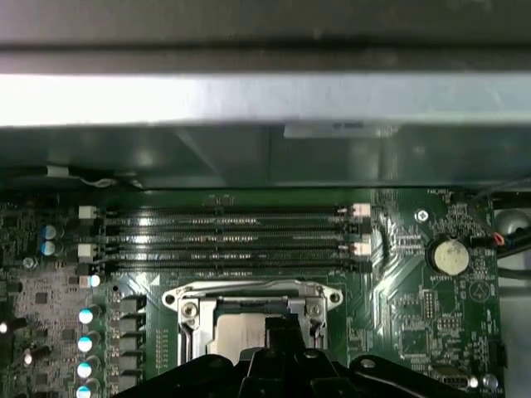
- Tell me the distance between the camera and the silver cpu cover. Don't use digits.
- eighteen centimetres
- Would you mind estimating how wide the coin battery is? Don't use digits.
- two centimetres
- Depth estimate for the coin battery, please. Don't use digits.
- eighteen centimetres
